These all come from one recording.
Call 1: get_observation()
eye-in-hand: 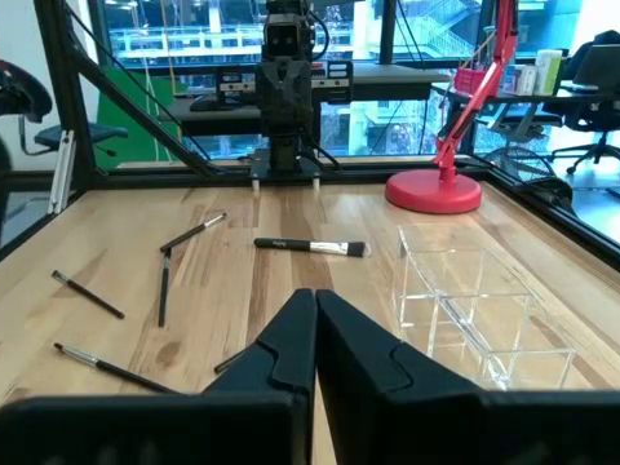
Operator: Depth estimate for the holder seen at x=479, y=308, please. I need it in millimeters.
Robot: 420 millimeters
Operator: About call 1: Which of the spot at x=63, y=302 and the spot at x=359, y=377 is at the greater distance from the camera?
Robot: the spot at x=63, y=302
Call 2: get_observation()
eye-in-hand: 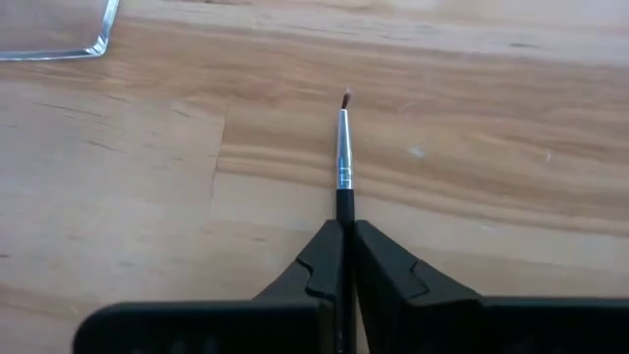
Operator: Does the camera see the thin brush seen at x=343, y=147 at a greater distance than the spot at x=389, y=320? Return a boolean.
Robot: true
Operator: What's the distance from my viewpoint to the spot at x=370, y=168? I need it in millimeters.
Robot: 116 millimeters
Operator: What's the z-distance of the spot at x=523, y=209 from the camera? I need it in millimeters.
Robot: 111 millimeters
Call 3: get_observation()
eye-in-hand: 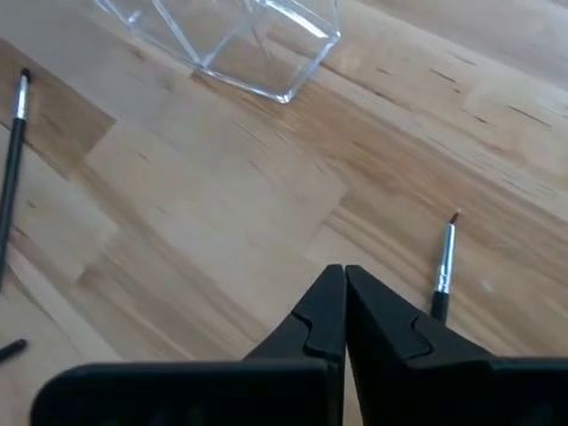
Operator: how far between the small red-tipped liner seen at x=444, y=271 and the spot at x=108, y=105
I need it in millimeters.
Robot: 207 millimeters
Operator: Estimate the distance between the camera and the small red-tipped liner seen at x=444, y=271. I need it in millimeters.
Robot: 157 millimeters
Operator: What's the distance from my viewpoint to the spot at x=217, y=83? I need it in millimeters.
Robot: 220 millimeters
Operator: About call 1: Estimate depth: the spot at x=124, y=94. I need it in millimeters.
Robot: 668 millimeters
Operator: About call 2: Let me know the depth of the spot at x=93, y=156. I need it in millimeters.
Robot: 122 millimeters
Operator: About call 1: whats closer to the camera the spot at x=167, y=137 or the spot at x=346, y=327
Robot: the spot at x=346, y=327
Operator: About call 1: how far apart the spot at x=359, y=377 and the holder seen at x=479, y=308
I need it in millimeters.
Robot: 387 millimeters
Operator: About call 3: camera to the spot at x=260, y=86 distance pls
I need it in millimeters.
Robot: 212 millimeters
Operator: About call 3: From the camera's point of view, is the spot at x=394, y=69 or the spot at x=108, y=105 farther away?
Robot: the spot at x=108, y=105
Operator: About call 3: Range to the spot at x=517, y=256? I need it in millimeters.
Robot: 153 millimeters
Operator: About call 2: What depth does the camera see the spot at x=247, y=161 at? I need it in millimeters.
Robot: 119 millimeters
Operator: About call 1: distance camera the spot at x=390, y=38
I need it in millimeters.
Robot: 1507 millimeters
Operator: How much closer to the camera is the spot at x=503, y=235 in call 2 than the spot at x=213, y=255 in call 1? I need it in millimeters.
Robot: 401 millimeters
